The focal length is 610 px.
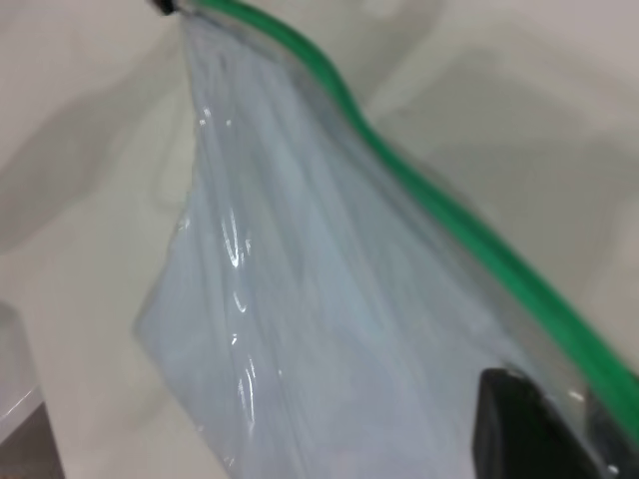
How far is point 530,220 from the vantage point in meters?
0.285

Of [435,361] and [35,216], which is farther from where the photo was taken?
[35,216]

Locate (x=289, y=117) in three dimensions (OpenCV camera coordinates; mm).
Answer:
(-15, -78, 370)

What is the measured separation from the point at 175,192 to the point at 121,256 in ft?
0.203

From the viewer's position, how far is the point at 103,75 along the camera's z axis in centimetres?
52.8

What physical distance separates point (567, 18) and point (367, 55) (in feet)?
0.376

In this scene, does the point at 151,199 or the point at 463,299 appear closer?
the point at 463,299

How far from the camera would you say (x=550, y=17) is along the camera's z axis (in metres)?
0.317

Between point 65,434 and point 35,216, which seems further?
point 35,216

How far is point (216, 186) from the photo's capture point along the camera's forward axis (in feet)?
1.301

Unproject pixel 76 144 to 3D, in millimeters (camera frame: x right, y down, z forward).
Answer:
(-200, -85, 516)

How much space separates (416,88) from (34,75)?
1.367 feet

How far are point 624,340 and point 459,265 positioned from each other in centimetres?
7.4

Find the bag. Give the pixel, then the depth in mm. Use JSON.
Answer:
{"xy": [329, 329], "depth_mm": 316}

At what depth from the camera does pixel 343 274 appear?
31.8cm

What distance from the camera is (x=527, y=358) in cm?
25.7

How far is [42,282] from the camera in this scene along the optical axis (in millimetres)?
477

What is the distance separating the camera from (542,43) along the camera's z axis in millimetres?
314
